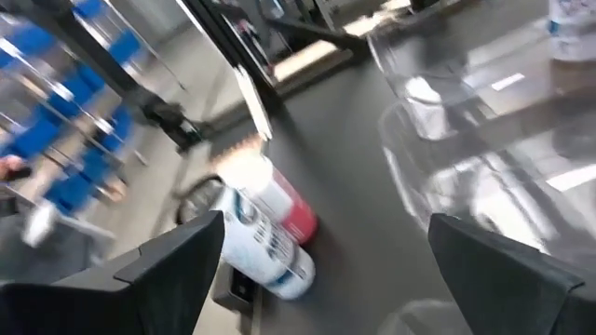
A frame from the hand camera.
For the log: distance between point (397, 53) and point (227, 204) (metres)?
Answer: roughly 0.434 metres
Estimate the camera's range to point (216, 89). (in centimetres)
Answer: roughly 363.2 centimetres
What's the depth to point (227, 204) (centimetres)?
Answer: roughly 24.7 centimetres
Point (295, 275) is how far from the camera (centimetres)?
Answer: roughly 30.9 centimetres
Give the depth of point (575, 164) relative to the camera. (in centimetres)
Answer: roughly 26.3 centimetres
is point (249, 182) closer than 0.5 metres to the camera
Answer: yep
